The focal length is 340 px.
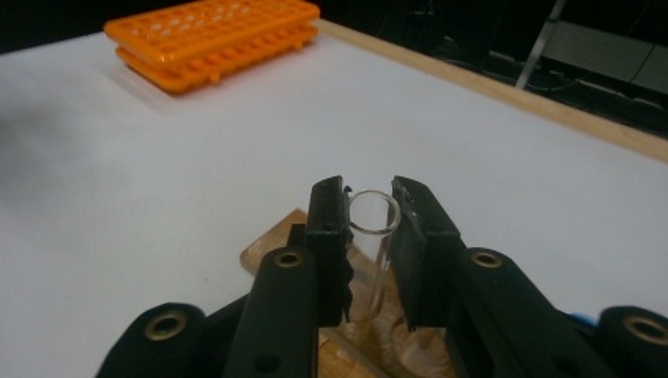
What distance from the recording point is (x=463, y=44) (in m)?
1.802

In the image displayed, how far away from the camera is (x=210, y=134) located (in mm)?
329

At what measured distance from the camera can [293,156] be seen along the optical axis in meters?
0.315

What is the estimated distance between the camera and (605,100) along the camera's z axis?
1.713 metres

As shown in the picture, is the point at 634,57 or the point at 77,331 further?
the point at 634,57

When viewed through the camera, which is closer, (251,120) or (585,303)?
(585,303)

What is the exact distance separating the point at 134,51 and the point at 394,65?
1.019 ft

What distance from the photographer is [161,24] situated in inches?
15.54

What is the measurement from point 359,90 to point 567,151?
23.1cm

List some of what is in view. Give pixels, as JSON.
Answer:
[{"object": "wooden block", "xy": [260, 249]}]

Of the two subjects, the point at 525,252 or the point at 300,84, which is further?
the point at 300,84

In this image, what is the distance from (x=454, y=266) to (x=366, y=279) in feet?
0.083

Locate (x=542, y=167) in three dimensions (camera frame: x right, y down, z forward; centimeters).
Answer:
(20.1, -2.0, 32.7)

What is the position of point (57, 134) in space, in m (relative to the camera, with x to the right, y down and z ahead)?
(-0.256, -0.050, 0.315)

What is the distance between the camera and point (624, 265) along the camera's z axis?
0.822ft

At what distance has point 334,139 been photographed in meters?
0.337

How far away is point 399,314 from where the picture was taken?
100 millimetres

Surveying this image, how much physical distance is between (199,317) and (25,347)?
20.2 centimetres
